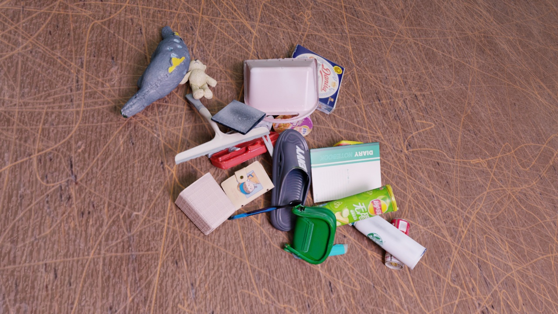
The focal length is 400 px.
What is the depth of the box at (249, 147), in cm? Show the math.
Edge pixels: (210, 162), (272, 123)
Actual size across the line of sight ≈ 19.2 cm
Size in the image = sqrt((272 - 210)^2 + (162 - 123)^2) = 73 px
Depth = focal length * actual size / size in the image = 400 * 19.2 / 73 = 105.2 cm
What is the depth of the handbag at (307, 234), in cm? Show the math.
Edge pixels: (319, 207), (308, 262)
Actual size across the line of sight ≈ 13.9 cm
Size in the image = sqrt((319 - 308)^2 + (262 - 207)^2) = 56 px
Depth = focal length * actual size / size in the image = 400 * 13.9 / 56 = 99.3 cm
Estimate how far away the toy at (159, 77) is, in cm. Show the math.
Edge pixels: (170, 27), (124, 117)
Actual size across the line of sight ≈ 26.4 cm
Size in the image = sqrt((170 - 124)^2 + (117 - 27)^2) = 101 px
Depth = focal length * actual size / size in the image = 400 * 26.4 / 101 = 104.6 cm
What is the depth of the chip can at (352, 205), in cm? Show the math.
Edge pixels: (316, 206), (389, 185)
Actual size across the line of sight ≈ 19.5 cm
Size in the image = sqrt((389 - 316)^2 + (206 - 185)^2) = 76 px
Depth = focal length * actual size / size in the image = 400 * 19.5 / 76 = 102.6 cm
